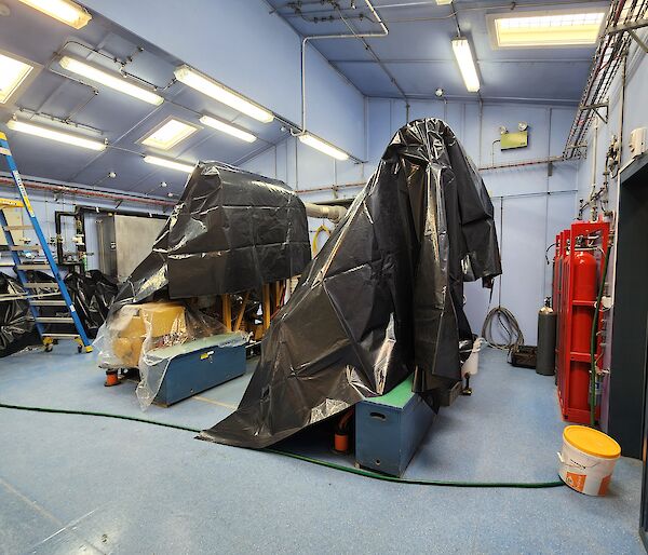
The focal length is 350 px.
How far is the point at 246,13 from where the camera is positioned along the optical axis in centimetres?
411

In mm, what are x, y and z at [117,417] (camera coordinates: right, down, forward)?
(-1779, 1203, 3027)

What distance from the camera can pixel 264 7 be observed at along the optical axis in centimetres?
431

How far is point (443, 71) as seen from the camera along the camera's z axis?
483 cm

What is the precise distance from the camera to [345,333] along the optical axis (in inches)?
89.0

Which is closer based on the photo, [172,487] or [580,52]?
[172,487]

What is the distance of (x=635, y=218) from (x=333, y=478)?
265 cm

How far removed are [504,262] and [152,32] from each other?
5376mm

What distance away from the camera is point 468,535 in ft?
5.69

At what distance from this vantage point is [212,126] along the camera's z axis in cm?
609

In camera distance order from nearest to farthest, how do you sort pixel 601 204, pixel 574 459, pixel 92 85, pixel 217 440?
pixel 574 459 < pixel 217 440 < pixel 601 204 < pixel 92 85

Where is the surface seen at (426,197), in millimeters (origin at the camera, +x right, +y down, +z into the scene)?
(692, -546, 2387)

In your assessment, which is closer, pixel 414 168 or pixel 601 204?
pixel 414 168

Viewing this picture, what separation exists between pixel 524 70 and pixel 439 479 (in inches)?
181

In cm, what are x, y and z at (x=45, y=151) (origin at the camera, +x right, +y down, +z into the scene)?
(-468, -212, 592)

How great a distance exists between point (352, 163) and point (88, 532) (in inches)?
262

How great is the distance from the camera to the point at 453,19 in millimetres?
3492

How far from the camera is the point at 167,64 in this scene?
4.60 m

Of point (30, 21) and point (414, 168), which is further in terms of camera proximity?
point (30, 21)

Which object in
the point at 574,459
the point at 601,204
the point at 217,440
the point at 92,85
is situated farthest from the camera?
the point at 92,85

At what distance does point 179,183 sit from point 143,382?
648 centimetres

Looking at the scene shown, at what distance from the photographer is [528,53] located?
12.5ft

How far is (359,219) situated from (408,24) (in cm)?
282
